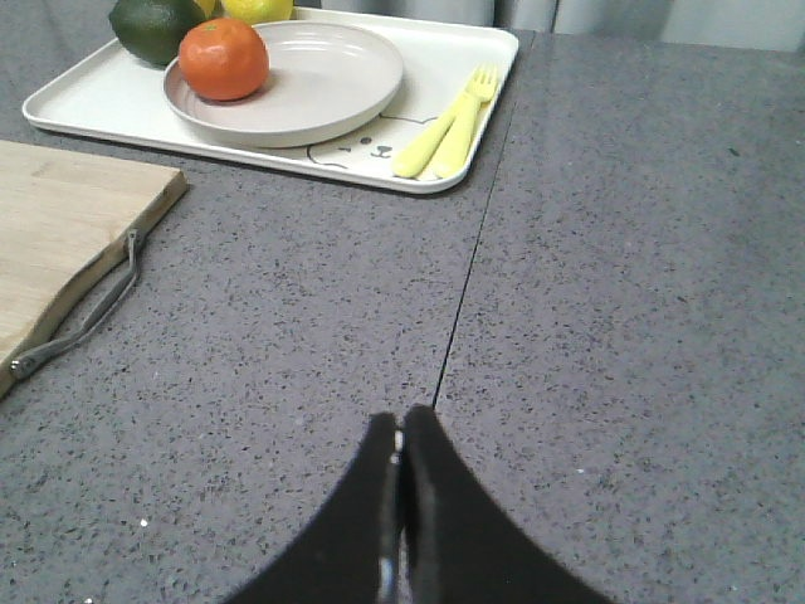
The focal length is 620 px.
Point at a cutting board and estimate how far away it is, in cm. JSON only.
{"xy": [71, 204], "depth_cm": 41.8}
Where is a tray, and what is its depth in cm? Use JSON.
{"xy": [107, 97], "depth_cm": 54.8}
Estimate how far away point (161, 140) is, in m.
0.48
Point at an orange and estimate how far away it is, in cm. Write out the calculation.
Location: (222, 53)
Endpoints: (179, 59), (268, 59)
Span in pixels = 268 - 179 = 89 px
Real span ≈ 7.1 cm
Distance = focal length * real span / span in pixels = 620 * 7.1 / 89 = 49.5 cm
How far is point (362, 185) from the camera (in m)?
0.46
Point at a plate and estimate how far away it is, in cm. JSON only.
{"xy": [333, 74], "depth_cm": 57.5}
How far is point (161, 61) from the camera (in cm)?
57.6
